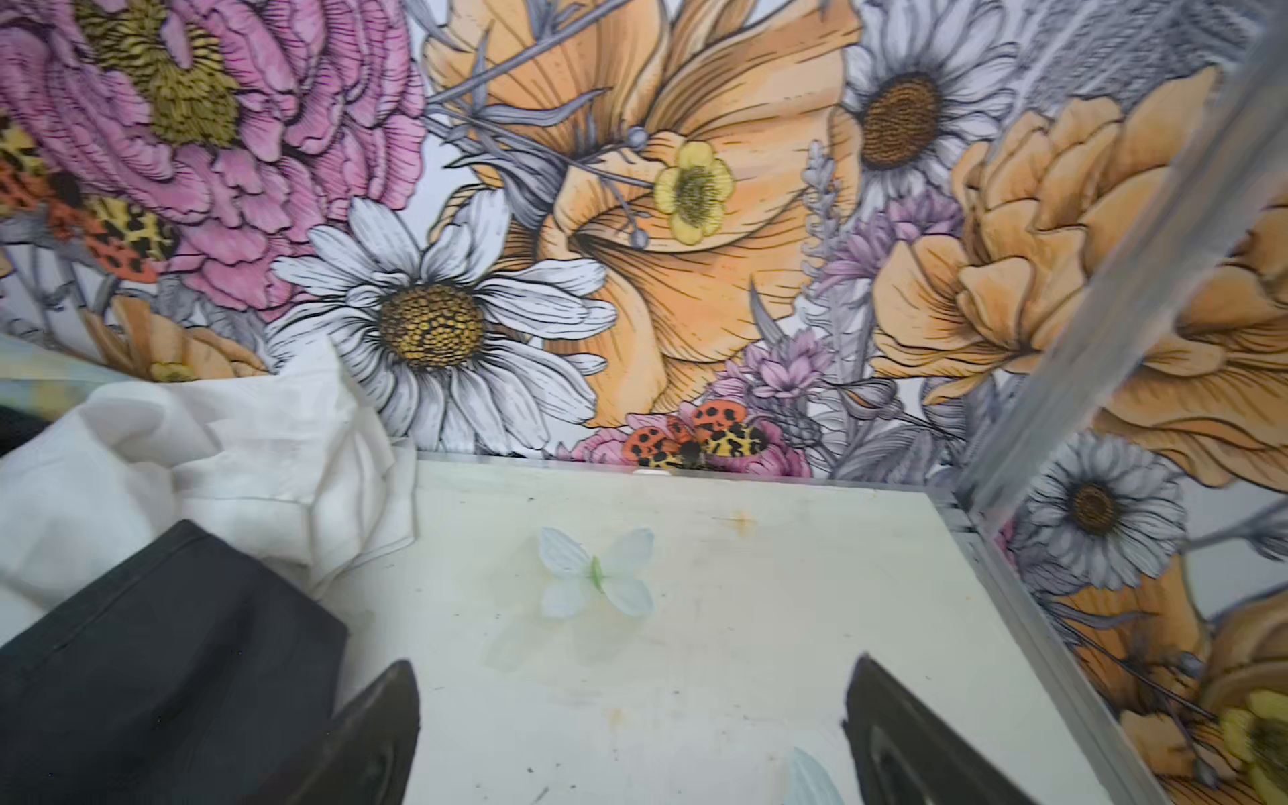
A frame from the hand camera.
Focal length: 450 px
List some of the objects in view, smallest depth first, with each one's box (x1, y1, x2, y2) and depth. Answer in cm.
- black cloth: [0, 521, 347, 805]; 22.9 cm
- white cloth: [0, 339, 415, 643]; 33.8 cm

